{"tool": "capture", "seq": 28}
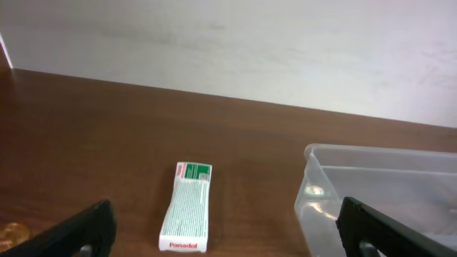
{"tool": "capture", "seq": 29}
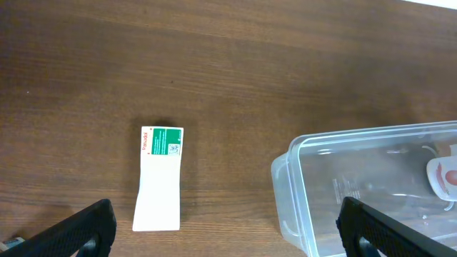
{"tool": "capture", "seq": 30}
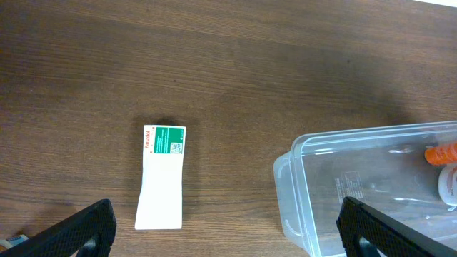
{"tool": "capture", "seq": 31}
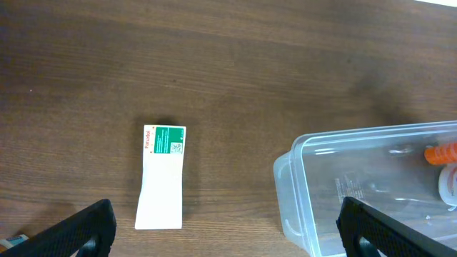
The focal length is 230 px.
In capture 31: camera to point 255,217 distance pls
30 cm.
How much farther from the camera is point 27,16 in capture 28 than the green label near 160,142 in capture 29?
25 cm.
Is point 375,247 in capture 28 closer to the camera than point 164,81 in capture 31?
Yes.
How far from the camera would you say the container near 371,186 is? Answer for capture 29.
34 cm.
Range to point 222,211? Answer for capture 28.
31 cm.
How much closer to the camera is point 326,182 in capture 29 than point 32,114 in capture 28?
10 cm.
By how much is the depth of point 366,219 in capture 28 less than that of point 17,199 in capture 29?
19 cm.
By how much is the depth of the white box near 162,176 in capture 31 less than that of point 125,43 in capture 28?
29 cm.
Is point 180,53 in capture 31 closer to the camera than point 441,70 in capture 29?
Yes.
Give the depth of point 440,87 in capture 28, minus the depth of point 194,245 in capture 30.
32 cm.
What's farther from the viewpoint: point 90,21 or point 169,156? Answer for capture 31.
Point 90,21.
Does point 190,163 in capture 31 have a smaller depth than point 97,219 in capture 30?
No.
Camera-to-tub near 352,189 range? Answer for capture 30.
33 cm.
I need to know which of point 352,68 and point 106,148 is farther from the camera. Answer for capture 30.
Point 352,68.
